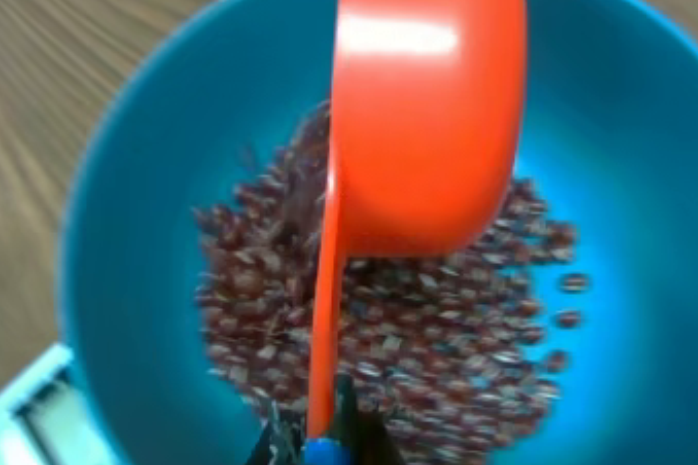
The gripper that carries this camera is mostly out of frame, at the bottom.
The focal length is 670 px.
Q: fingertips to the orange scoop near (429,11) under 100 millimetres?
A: Yes
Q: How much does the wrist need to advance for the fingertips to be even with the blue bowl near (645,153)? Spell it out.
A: One hundred four millimetres
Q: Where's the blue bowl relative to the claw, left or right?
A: Right
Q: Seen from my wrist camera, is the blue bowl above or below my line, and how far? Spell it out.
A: Up by seven millimetres
